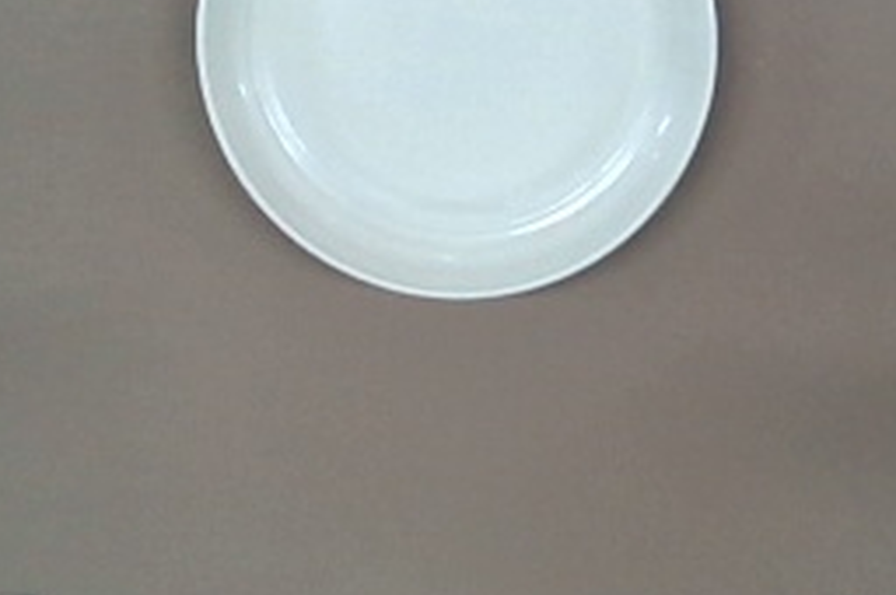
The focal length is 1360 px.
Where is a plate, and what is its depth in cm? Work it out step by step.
Position in the image: (456, 19)
Edge pixels: (197, 40), (715, 40)
Span in the image = 715 - 197 = 518 px
Real span ≈ 20.0 cm
Depth = focal length * real span / span in the image = 1360 * 20.0 / 518 = 52.5 cm
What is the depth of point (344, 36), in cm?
53.7
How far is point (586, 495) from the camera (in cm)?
58.0
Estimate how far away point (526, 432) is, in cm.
57.5
